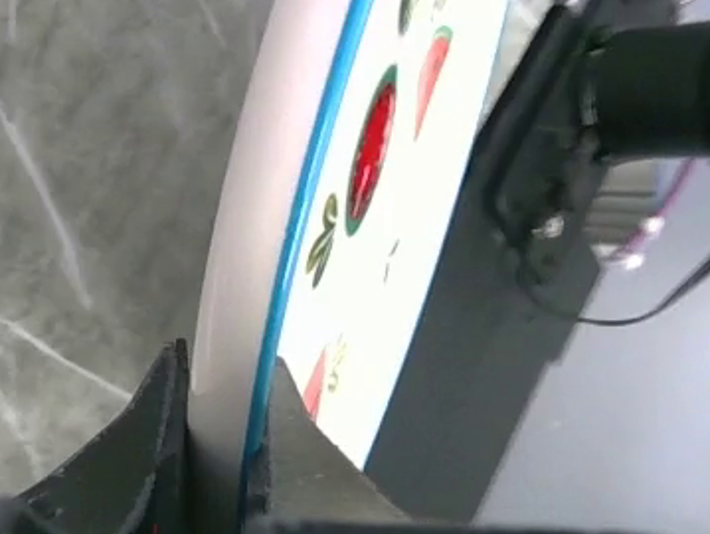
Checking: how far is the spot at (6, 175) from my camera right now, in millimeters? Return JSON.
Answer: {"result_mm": 199}
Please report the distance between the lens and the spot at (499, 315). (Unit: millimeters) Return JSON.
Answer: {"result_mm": 371}
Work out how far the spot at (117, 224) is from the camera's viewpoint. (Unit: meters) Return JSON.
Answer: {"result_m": 0.225}
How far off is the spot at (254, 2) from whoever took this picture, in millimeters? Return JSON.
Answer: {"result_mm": 254}
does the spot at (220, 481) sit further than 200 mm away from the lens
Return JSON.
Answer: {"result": false}
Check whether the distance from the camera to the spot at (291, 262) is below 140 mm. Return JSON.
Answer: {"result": true}
